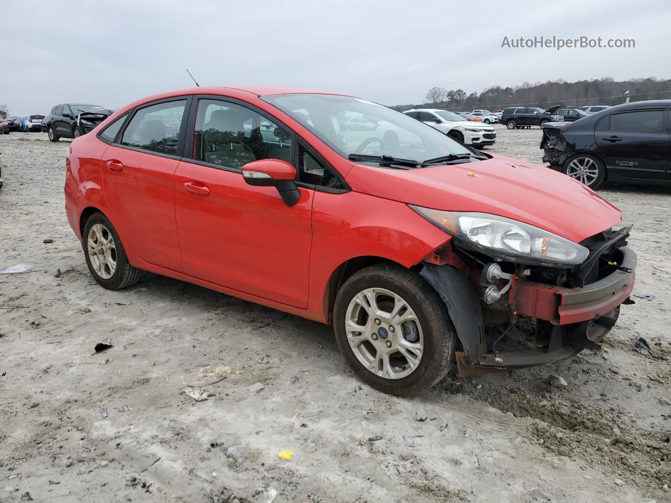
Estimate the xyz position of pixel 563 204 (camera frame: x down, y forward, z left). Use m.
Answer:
(-0.26, 3.12, -1.29)

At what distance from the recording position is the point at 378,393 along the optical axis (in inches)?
125

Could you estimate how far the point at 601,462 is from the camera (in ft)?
8.52

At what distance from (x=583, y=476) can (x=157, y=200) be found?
3.25 meters

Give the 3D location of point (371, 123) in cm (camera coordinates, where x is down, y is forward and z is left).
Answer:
(-91, 391, -25)

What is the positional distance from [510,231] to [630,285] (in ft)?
3.21

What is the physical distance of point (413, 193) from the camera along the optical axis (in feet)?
9.66

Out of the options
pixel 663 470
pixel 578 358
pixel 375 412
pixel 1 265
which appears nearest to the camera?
pixel 663 470

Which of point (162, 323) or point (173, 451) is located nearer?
point (173, 451)

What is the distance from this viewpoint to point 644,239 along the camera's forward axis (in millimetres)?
6520

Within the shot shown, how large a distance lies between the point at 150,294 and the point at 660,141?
843 cm

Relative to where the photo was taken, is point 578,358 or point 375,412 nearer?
point 375,412

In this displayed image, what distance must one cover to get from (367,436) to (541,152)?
15.6m

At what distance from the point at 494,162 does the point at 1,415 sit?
340 centimetres

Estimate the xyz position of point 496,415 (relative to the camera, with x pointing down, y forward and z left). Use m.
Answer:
(0.88, 2.99, -0.87)

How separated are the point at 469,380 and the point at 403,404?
0.55m

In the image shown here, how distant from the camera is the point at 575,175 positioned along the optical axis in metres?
9.95

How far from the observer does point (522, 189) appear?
126 inches

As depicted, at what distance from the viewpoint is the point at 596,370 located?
11.5 feet

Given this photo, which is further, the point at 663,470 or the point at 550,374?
the point at 550,374

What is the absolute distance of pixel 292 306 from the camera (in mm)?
3527

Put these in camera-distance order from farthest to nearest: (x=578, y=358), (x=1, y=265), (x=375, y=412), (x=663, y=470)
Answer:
(x=1, y=265)
(x=578, y=358)
(x=375, y=412)
(x=663, y=470)

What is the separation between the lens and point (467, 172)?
3391 mm
